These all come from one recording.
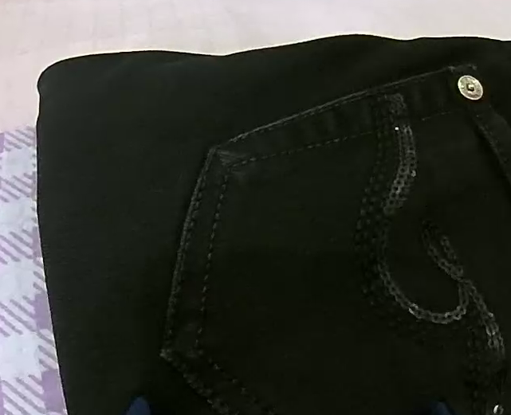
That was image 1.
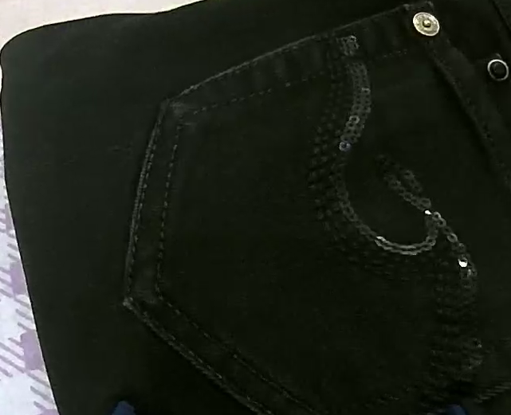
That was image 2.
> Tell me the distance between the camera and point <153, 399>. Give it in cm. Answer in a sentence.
That's 11.8 centimeters.
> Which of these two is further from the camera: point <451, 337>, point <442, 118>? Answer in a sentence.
The farther one is point <442, 118>.
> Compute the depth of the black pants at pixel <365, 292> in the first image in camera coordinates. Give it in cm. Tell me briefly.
Looks like 13.4 centimeters.
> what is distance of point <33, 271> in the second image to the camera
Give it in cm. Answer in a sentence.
I'd estimate 14.3 centimeters.
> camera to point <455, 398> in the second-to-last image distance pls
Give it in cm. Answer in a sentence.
Its depth is about 11.5 centimeters.
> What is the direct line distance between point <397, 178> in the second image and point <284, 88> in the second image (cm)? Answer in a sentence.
It's about 5.0 centimeters.
